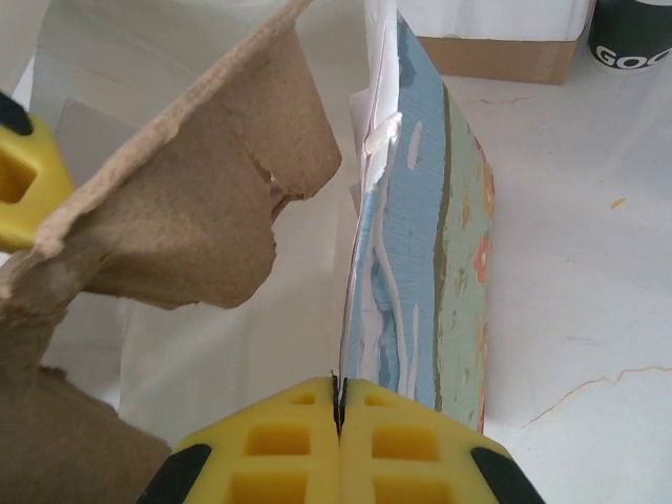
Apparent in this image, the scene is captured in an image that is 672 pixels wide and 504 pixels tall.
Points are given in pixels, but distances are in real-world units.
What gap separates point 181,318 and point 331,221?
0.19 meters

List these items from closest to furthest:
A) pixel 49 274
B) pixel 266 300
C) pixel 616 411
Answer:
pixel 49 274 → pixel 616 411 → pixel 266 300

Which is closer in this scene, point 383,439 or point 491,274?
point 383,439

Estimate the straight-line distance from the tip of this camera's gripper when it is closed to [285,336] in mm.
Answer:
313

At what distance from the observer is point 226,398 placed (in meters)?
0.41

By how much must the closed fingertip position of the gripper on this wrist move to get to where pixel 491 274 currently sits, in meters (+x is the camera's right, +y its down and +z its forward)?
(0.134, -0.014, 0.259)

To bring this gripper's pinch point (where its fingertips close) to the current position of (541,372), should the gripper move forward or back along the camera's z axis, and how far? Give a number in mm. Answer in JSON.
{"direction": "forward", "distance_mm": 233}

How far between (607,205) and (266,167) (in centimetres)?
33.6

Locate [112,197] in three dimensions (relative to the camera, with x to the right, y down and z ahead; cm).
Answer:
(-3.9, -1.0, 7.3)

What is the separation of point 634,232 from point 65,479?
1.270ft

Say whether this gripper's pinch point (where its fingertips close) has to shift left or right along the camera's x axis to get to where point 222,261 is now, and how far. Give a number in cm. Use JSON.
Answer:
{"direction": "left", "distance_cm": 2.8}

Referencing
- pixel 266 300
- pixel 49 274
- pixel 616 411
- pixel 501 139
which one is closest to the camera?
pixel 49 274

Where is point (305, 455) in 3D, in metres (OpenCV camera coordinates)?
(-0.005, 0.033, 0.067)

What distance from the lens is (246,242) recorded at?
10.3 cm

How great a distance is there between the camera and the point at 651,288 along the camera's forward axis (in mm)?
315

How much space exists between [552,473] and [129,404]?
39.3cm

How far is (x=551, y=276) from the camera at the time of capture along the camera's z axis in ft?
1.11

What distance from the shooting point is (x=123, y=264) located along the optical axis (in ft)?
0.26

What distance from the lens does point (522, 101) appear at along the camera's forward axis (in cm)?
37.5

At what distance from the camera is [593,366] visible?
0.32 m

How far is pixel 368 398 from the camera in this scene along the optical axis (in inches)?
3.18

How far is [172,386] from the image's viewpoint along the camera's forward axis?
41.9 cm

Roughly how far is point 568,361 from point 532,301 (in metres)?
0.05

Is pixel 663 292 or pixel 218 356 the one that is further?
pixel 218 356

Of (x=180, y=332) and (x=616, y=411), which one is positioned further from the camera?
(x=180, y=332)

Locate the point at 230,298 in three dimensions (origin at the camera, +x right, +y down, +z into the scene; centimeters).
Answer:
(-2.7, 1.2, 10.9)

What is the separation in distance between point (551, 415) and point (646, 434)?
0.06 m
